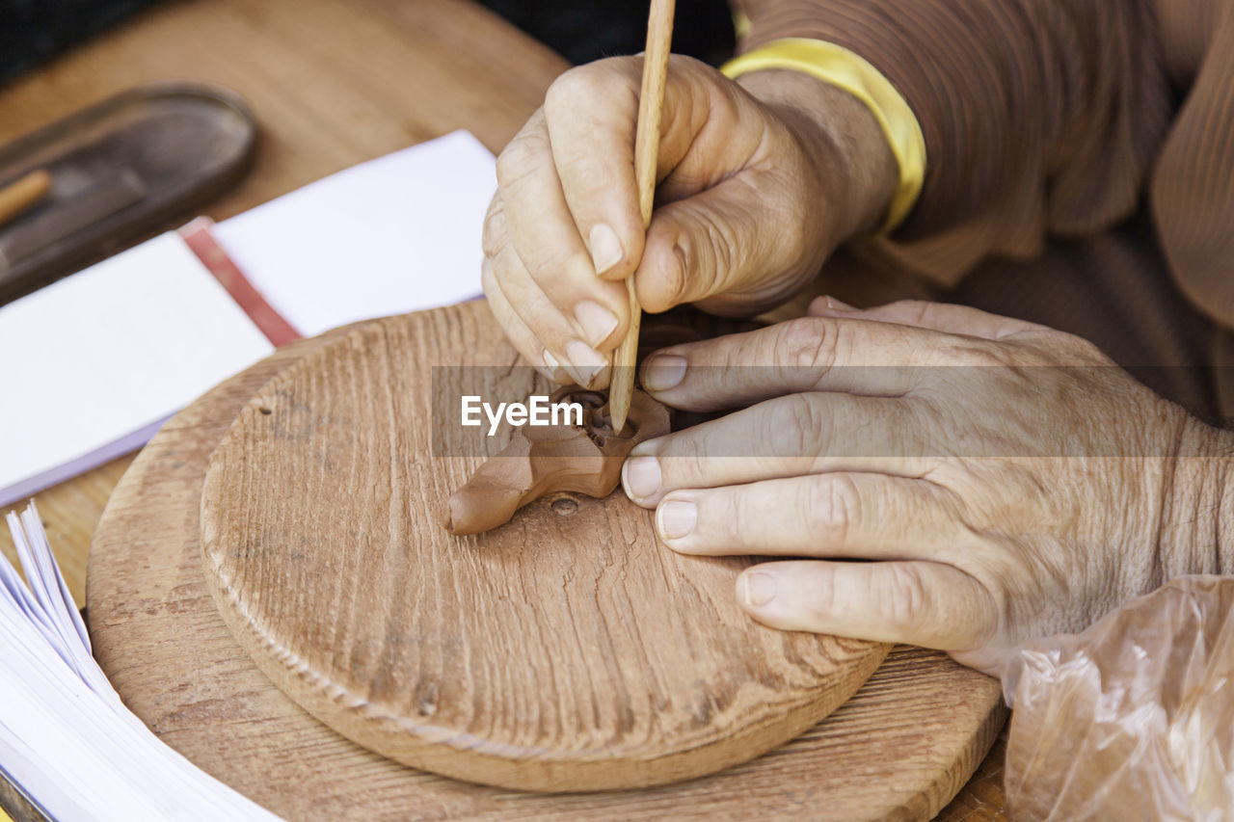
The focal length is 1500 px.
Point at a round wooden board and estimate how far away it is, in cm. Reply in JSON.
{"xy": [358, 782], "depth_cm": 34.3}
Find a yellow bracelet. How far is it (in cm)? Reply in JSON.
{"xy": [860, 89], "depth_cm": 47.1}
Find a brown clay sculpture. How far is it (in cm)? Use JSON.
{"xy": [555, 461], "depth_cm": 37.6}
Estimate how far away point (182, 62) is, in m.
0.609
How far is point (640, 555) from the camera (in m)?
0.373
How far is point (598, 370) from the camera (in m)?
0.395
